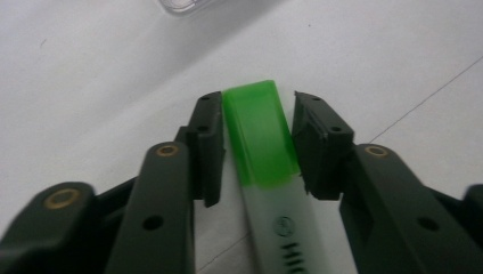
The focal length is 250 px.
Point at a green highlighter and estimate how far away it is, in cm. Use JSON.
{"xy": [277, 202], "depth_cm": 9.2}
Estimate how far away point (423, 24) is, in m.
0.12
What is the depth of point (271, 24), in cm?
12.1
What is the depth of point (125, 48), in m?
0.12
